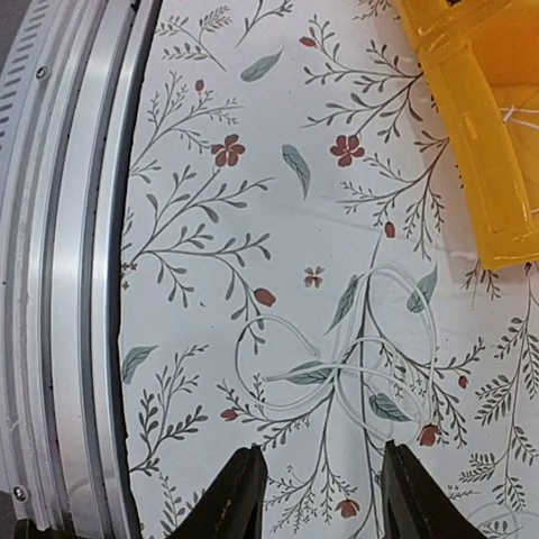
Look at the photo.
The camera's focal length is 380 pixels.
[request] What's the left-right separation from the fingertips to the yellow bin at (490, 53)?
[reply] Right: 90 mm.
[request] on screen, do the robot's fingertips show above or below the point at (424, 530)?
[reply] Above.
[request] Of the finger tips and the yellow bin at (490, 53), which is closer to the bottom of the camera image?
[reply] The finger tips.
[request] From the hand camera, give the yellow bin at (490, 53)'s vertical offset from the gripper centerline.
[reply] Up: 118 mm.
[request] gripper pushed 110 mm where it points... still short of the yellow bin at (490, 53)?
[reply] Yes.
